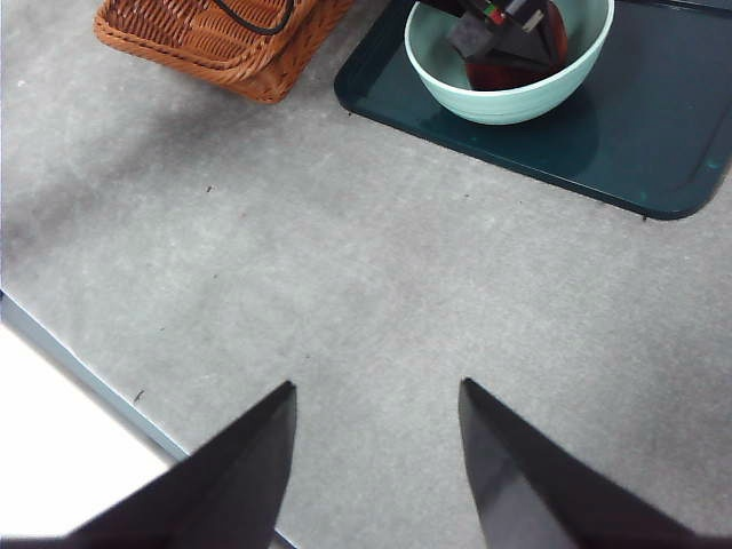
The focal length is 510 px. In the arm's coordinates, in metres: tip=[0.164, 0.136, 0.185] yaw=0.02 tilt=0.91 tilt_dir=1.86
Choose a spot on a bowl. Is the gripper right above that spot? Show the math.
Bowl: at (503, 109)
Going straight down, the gripper lands at: (479, 480)
Offset right in the image ≈ 0.038 m
Offset up in the image ≈ 0.194 m
Image right, in the arm's axes = (cos(yaw), sin(yaw)) = (cos(0.02), sin(0.02)) = (1.000, 0.020)
Image up, in the arm's axes = (-sin(yaw), cos(yaw)) = (-0.020, 1.000)
Move = offset right × image right + offset up × image up = 0.038 × (1.000, 0.020) + 0.194 × (-0.020, 1.000) = (0.034, 0.195) m
Goal = tip + move = (0.164, 0.136) + (0.034, 0.195) = (0.198, 0.331) m
Distance to move = √(0.034² + 0.195²) = 0.198 m
Lined up (within 0.02 m)? 0.198 ≥ 0.02, so no
